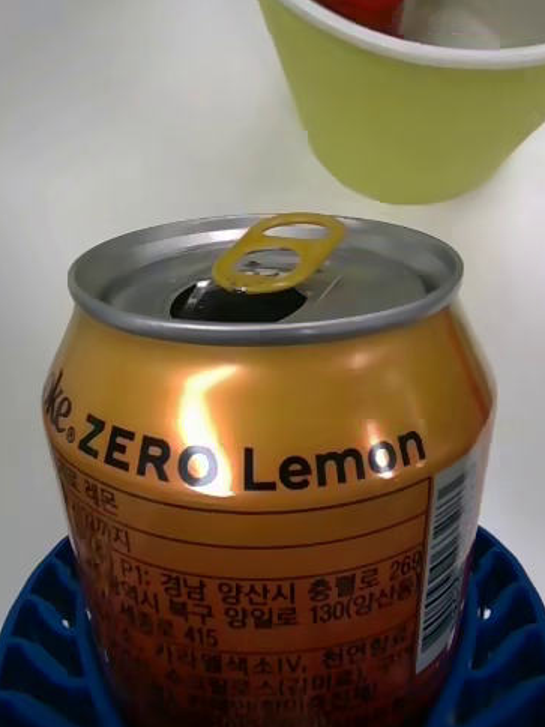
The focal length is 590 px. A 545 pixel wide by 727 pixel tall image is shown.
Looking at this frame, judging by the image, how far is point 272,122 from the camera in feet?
1.426

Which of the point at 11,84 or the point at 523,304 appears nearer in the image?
the point at 523,304

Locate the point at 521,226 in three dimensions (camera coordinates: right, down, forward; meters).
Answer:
(0.175, -0.097, 0.407)

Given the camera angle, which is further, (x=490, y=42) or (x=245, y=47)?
(x=245, y=47)

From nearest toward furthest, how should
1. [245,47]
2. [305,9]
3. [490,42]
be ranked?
1. [305,9]
2. [490,42]
3. [245,47]

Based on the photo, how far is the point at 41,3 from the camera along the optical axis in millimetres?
467

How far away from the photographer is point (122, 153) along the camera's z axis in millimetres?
448

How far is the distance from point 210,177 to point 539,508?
0.329m

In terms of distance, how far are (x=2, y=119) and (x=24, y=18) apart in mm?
89

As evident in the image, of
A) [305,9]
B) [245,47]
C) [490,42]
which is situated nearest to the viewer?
[305,9]

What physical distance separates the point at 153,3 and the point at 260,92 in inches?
4.71

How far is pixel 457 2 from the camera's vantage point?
39.3 centimetres

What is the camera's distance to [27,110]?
459 millimetres

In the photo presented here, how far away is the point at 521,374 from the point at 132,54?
381mm

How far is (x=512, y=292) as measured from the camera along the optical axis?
0.405m

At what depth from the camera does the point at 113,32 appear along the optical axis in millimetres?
457

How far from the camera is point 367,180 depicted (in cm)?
37.3

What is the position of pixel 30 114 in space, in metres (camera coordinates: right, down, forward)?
(-0.193, -0.198, 0.459)

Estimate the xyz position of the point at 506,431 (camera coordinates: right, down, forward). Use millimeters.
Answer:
(159, 46, 401)

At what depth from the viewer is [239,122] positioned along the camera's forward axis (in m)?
0.438

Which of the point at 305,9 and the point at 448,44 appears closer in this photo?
the point at 305,9

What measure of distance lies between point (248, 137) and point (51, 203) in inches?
6.31

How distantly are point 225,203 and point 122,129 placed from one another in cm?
10.4
